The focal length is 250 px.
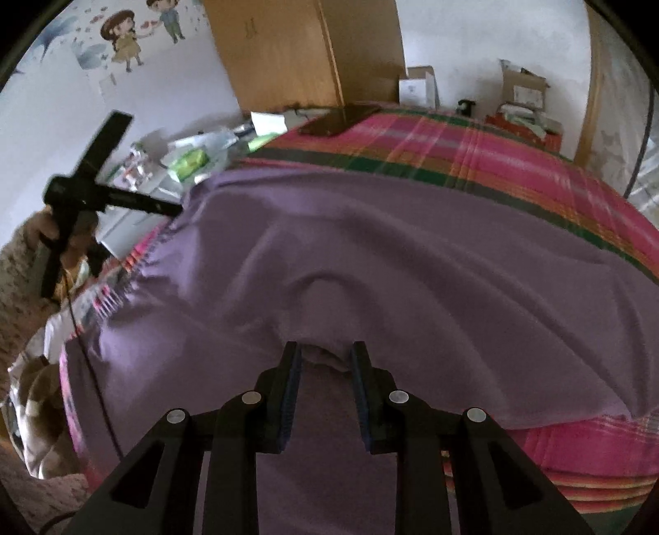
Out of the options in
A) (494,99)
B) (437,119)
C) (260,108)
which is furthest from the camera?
(260,108)

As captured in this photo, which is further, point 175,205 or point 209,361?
point 175,205

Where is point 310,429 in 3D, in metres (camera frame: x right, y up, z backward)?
(-0.010, -0.079, -0.121)

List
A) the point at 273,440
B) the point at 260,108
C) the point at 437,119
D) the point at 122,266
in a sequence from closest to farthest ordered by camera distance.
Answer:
the point at 273,440 < the point at 122,266 < the point at 437,119 < the point at 260,108

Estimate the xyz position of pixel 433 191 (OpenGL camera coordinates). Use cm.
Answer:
(10.4, 8.9, -22.5)

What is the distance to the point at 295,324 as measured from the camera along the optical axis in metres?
0.154

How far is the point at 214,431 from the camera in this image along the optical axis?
0.191ft

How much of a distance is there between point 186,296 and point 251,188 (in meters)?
0.144

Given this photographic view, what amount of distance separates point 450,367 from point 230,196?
271 millimetres

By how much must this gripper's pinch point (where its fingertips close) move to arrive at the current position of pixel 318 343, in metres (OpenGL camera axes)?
(-0.007, 0.002, -0.013)

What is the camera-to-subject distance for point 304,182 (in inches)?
10.13

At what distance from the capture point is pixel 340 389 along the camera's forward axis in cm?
13.2

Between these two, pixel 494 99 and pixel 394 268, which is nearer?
pixel 394 268

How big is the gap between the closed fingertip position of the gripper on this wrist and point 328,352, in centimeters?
1.3

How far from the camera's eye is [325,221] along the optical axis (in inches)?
8.39

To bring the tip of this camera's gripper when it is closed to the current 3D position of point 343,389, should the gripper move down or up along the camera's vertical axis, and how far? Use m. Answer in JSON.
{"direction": "down", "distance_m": 0.023}

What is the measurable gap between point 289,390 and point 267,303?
91 mm

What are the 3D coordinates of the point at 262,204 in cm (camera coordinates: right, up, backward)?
(-6.8, 8.0, -24.5)

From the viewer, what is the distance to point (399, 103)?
1018 mm

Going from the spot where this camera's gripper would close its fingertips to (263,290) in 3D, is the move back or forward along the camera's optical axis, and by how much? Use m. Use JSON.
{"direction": "forward", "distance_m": 0.045}

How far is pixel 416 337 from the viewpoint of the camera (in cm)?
13.9

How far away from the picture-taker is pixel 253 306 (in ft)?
0.550

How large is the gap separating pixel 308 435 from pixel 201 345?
9.4cm

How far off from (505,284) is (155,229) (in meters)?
0.399

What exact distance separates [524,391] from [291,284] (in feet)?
0.548

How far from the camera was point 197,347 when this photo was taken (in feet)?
0.514

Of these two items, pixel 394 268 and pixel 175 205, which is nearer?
pixel 394 268
